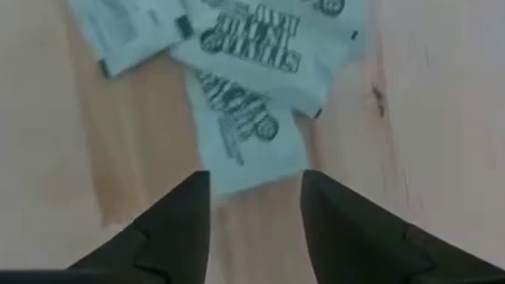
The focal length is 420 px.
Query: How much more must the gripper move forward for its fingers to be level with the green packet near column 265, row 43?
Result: The green packet near column 265, row 43 is 46 millimetres ahead.
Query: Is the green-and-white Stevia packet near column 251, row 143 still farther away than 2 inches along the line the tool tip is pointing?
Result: No.
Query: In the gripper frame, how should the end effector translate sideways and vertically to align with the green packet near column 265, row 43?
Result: It's 6 millimetres right and 28 millimetres up in the gripper's frame.
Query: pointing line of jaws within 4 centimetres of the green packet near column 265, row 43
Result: Yes.
